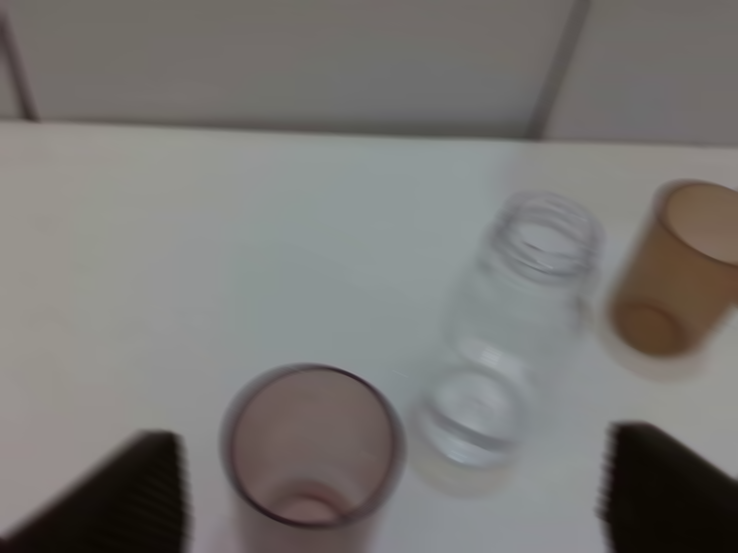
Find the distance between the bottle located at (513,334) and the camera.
roughly 0.309 meters
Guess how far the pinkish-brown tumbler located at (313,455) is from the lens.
roughly 0.310 meters
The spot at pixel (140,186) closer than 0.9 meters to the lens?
yes
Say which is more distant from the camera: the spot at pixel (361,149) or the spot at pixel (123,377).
the spot at pixel (361,149)
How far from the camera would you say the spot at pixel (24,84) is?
roughly 0.526 meters
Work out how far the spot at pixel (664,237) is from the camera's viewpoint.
roughly 0.389 meters
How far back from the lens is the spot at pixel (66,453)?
roughly 0.340 meters
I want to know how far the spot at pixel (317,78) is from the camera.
roughly 0.528 meters
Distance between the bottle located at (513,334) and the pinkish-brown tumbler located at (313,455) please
roughly 0.103 meters
